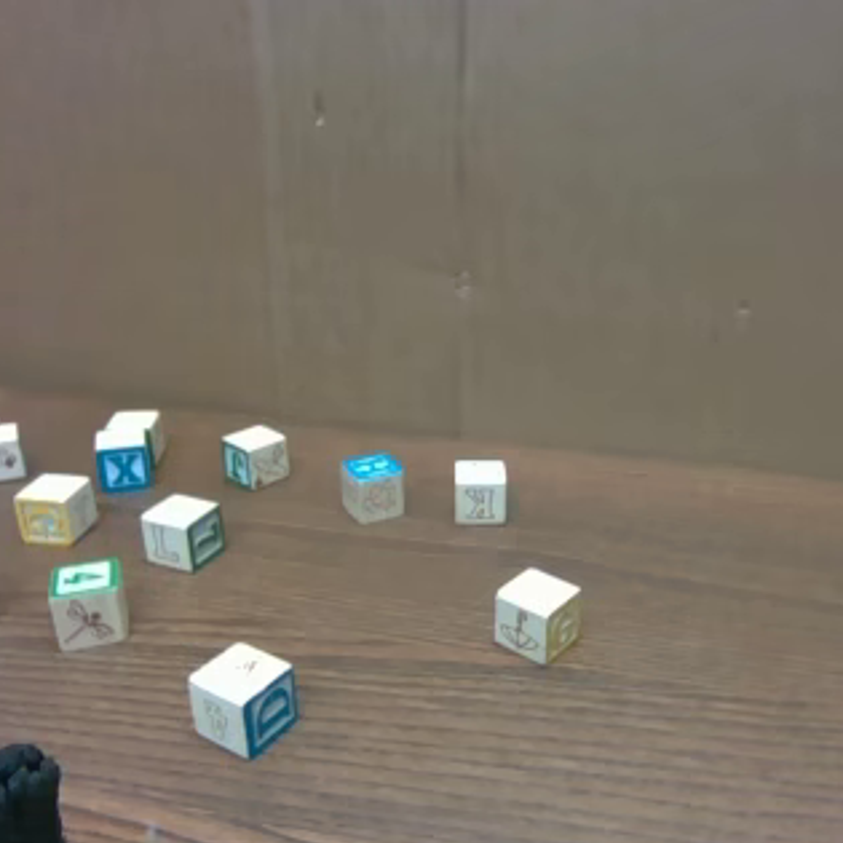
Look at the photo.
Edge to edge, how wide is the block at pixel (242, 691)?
Around 4.4 cm, I'd say.
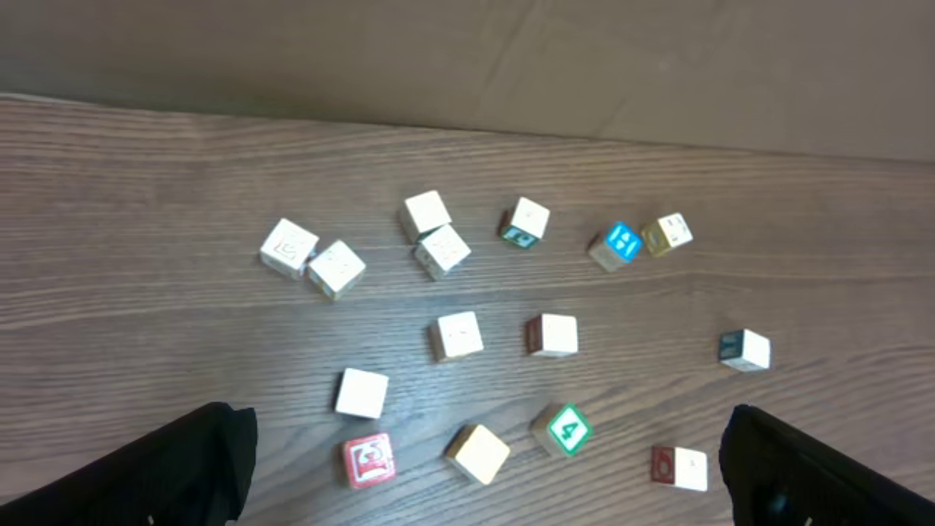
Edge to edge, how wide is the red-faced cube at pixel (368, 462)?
Around 3.0 cm, I'd say.
